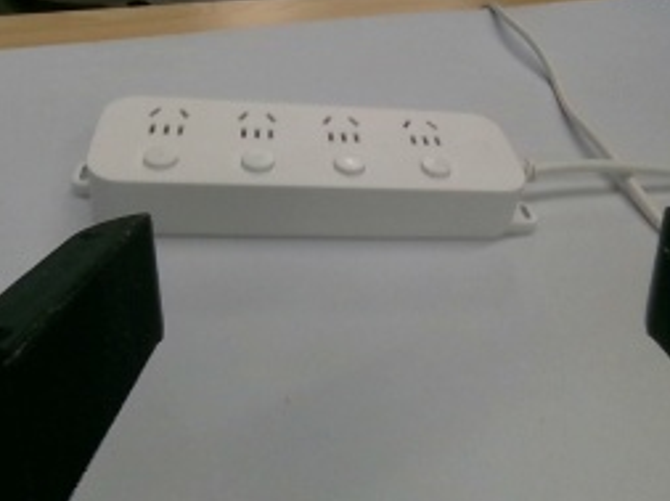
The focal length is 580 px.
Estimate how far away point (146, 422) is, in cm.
19.5
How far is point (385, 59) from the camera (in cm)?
41.4
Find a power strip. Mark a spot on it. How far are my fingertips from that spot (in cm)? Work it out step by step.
Where the fingertips would meet: pixel (393, 242), depth ≈ 11.4 cm
Power strip: pixel (303, 168), depth ≈ 25.9 cm
Ahead = object depth − fingertip depth = 25.9 − 11.4 = 14.5 cm
Right of the fingertips ≈ -2.8 cm
Down from the fingertips ≈ -2.4 cm
Straight-line distance = √(ahead² + right² + down²) = √(14.5² + (-2.8)² + (-2.4)²) = 15.0 cm
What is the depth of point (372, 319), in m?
0.241
